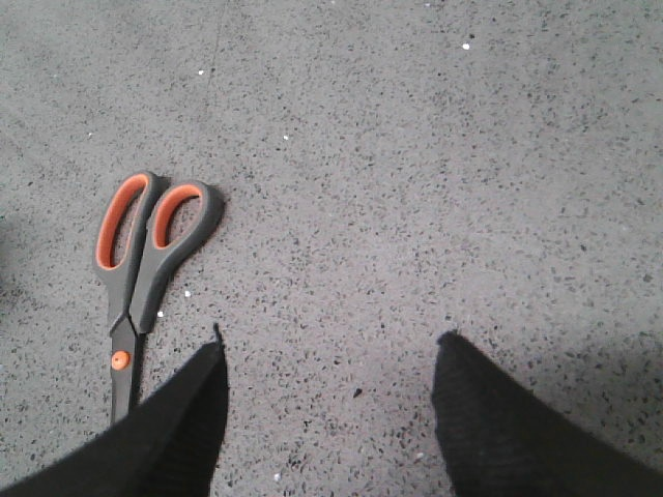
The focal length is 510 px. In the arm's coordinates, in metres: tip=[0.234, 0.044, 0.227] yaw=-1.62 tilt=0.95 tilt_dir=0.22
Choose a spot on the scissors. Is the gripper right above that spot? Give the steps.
Scissors: pixel (137, 280)
Going straight down, the gripper lands at: (437, 446)
Offset right in the image ≈ -0.156 m
Offset up in the image ≈ 0.098 m
Image right, in the arm's axes = (cos(yaw), sin(yaw)) = (cos(-1.62), sin(-1.62)) = (-0.049, -0.999)
Image up, in the arm's axes = (-sin(yaw), cos(yaw)) = (0.999, -0.049)
Move = offset right * image right + offset up * image up = -0.156 * (-0.049, -0.999) + 0.098 * (0.999, -0.049) = (0.106, 0.151) m
Goal = tip + move = (0.234, 0.044) + (0.106, 0.151) = (0.340, 0.195) m
Distance to move = sqrt(0.106^2 + 0.151^2) = 0.184 m
Lined up (within 0.02 m)? 0.184 >= 0.02, so no
